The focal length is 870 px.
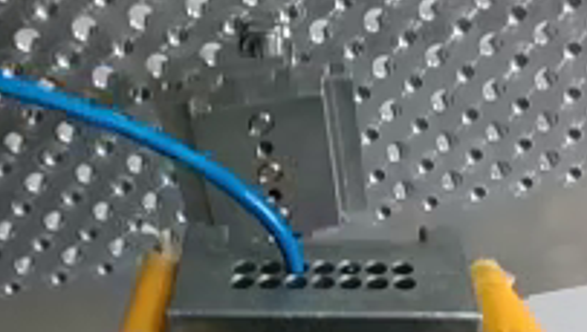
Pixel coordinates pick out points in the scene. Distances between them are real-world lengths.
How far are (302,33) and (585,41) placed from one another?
4.16 inches

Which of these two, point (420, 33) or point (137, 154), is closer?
point (420, 33)

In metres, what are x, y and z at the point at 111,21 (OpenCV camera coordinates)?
(-0.063, -0.050, 0.303)

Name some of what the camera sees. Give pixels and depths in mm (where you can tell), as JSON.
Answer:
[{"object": "holder bracket", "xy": [276, 140], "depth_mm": 200}, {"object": "perforated metal connector", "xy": [319, 287]}]

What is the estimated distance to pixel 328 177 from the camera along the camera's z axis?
20.7cm

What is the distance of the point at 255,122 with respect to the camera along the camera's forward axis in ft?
0.644

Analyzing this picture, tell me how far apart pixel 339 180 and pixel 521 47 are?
13.9cm

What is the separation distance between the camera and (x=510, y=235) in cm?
37.5

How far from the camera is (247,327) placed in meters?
0.120

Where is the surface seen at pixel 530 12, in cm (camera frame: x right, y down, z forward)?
(8.6, -5.5, 31.2)

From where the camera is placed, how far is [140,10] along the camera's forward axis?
0.302m

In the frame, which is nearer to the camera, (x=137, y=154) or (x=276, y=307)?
(x=276, y=307)

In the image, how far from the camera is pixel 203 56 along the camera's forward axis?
314 mm

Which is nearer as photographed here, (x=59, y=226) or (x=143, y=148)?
(x=143, y=148)

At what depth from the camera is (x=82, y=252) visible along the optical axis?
1.197 ft

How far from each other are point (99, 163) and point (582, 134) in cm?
19.1

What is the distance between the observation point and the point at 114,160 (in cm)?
33.8

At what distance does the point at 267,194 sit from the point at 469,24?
0.139 meters
